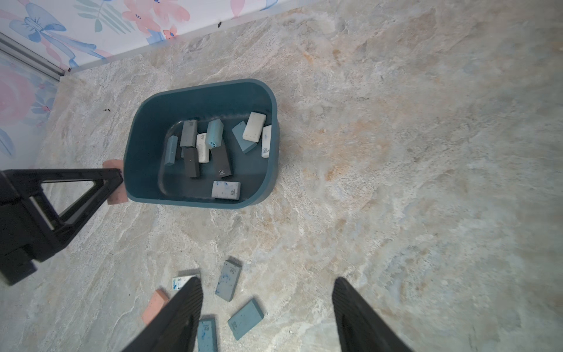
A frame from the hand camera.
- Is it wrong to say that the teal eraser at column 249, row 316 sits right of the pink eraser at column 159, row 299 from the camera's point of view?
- no
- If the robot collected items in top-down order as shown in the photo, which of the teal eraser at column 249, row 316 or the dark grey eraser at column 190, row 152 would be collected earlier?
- the dark grey eraser
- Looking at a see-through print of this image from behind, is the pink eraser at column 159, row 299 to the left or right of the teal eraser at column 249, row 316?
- right
